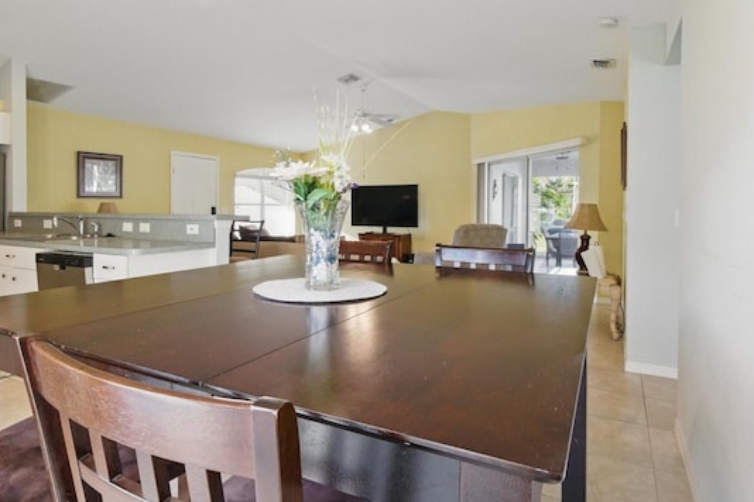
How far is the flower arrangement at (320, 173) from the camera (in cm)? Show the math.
Edges: (315, 99), (315, 216)
Real size ~ 37.9 cm
Size in pixels = 216 - 99 = 117 px
Focal length ~ 480 px
Depth = focal length * real size / size in pixels = 480 * 37.9 / 117 = 155.5 cm
